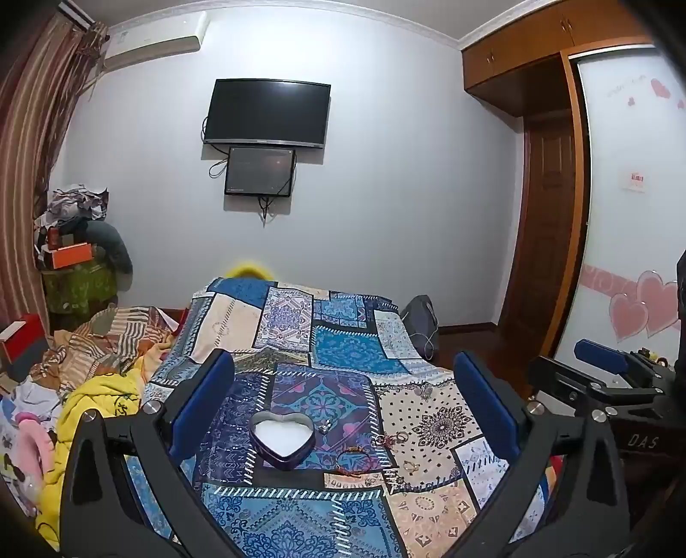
Given 4.6 meters, is pixel x=483, y=335 nearer the camera than that? Write 1 for yes and 0 for no.

1

At what distance from the camera does pixel x=291, y=236 appear, in metres? Round it. Tell me briefly.

Close to 1.6 meters.

Tell me the distance from the viewpoint to pixel x=487, y=134. Use metres. Round it. Tell me briefly.

Approximately 1.7 meters.

